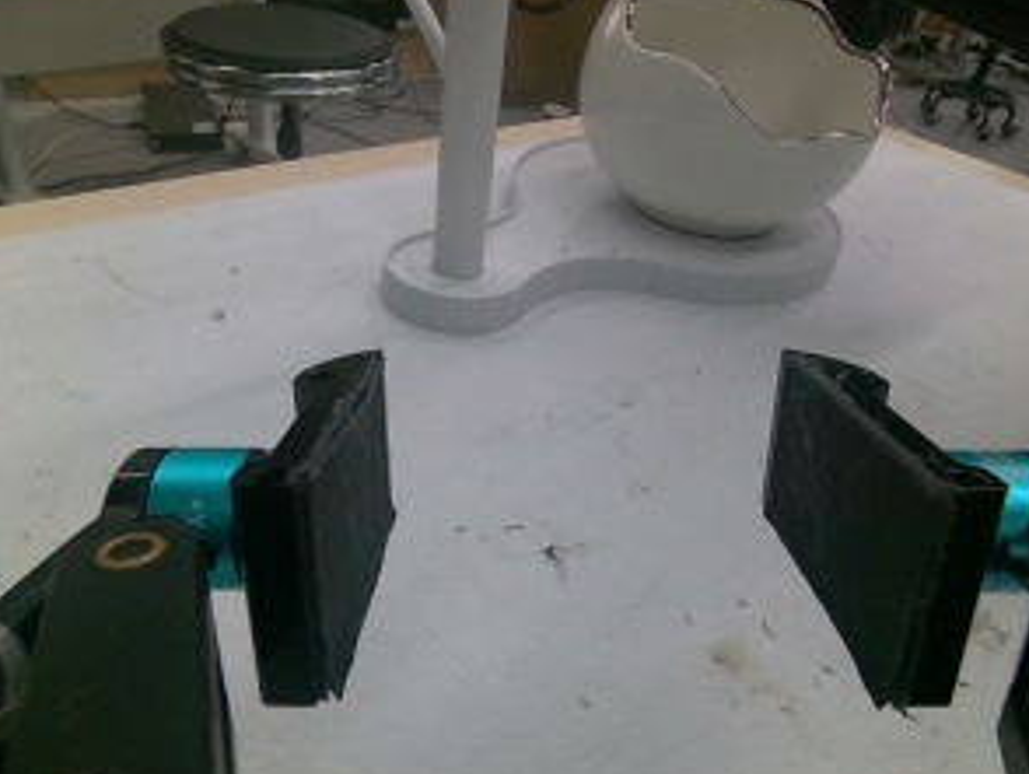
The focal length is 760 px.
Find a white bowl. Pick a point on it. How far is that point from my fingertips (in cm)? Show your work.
Where the fingertips would meet: pixel (579, 453), depth ≈ 11.4 cm
White bowl: pixel (743, 155), depth ≈ 30.2 cm
Ahead = object depth − fingertip depth = 30.2 − 11.4 = 18.8 cm
Right of the fingertips ≈ 8.2 cm
Down from the fingertips ≈ -10.6 cm
Straight-line distance = √(ahead² + right² + down²) = √(18.8² + 8.2² + (-10.6)²) = 23.1 cm
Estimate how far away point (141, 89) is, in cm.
218.8
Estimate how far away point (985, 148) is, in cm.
311.4
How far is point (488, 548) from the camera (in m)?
0.207
